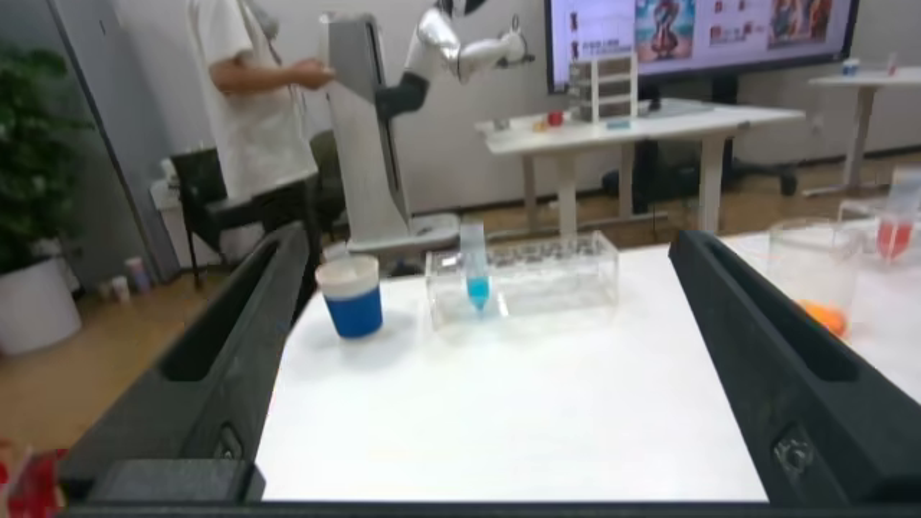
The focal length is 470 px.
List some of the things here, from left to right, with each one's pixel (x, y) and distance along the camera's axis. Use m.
black chair: [207, 212]; 2.312 m
blue paper cup: [350, 287]; 0.540 m
tube with blue liquid: [474, 251]; 0.559 m
white drawer organizer: [606, 89]; 2.079 m
large monitor: [671, 39]; 2.892 m
clear plastic cup: [815, 262]; 0.434 m
orange ball: [835, 321]; 0.450 m

